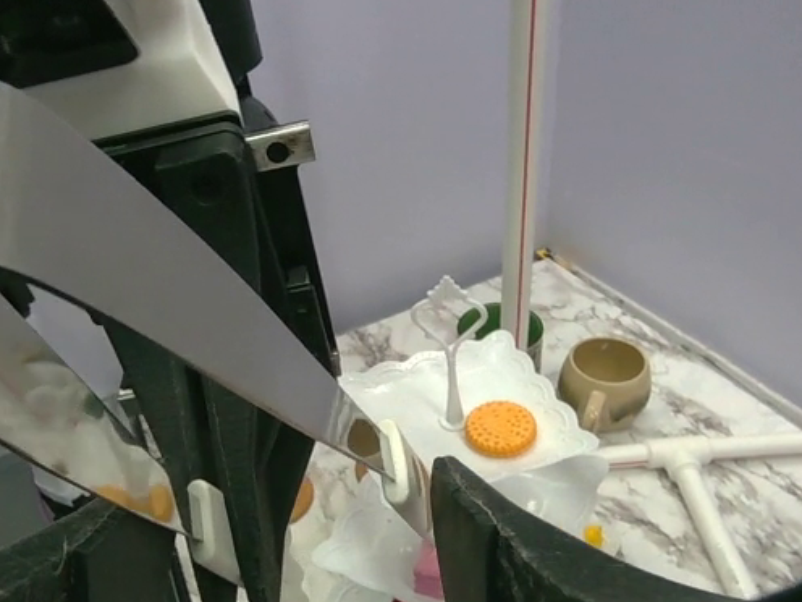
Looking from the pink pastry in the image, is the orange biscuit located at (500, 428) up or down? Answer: Up.
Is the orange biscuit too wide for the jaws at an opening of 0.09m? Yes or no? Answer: No.
